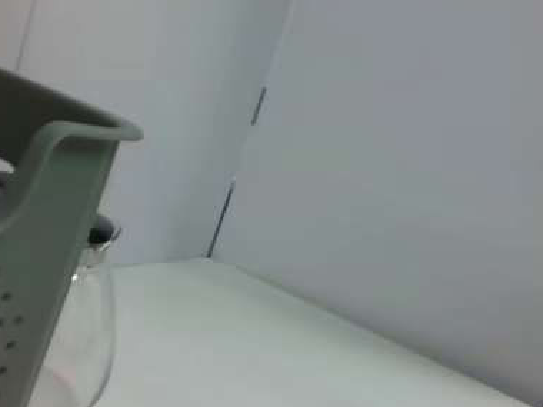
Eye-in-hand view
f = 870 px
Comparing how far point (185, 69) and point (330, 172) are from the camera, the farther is point (330, 172).
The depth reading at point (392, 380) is 31.6 inches.
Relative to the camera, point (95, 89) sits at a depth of 28.4 inches.
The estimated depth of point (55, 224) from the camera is 12.0 inches.
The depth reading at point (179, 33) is 31.8 inches.
